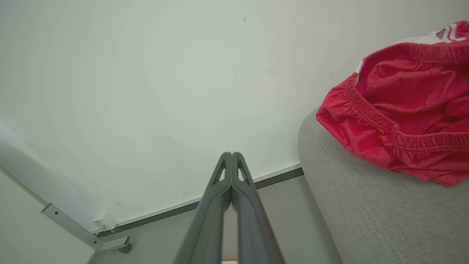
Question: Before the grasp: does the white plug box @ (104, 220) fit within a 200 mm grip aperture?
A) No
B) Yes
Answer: B

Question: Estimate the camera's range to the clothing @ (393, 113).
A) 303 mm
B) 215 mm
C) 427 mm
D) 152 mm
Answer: B

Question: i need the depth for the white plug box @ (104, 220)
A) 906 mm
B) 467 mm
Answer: A

